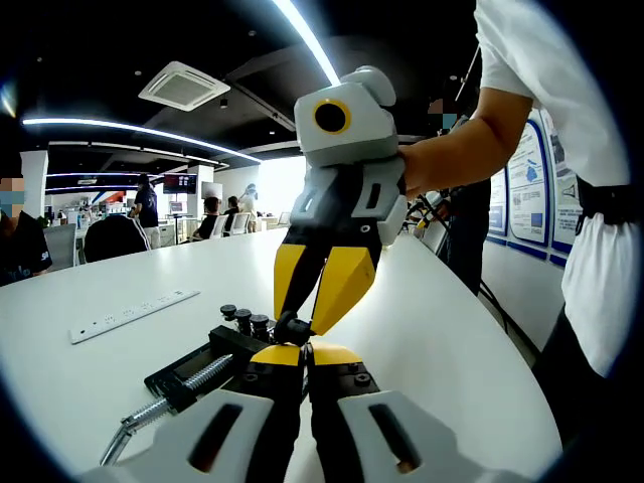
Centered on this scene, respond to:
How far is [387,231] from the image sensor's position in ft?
0.384

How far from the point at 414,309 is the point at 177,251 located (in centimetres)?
88.8

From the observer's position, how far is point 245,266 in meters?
0.612

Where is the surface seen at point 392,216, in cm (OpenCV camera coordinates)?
(4.6, -1.6, 11.7)

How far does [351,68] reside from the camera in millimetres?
2040

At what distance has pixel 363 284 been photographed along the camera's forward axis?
0.355 feet

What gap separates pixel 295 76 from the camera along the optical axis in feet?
7.687

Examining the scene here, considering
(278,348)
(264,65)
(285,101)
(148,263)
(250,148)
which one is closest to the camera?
(278,348)

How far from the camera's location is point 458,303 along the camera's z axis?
342mm

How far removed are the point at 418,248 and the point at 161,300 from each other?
42.79 inches

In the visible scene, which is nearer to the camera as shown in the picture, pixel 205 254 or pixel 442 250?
pixel 205 254

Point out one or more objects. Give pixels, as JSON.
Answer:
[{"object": "white ruler", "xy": [131, 316]}]

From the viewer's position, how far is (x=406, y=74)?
2.021m

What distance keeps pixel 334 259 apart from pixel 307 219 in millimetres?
45

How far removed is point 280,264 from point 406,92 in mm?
3655

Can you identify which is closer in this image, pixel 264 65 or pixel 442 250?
pixel 442 250

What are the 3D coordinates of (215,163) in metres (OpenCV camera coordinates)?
(-2.983, -2.453, 5.626)

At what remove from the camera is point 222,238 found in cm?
115.0
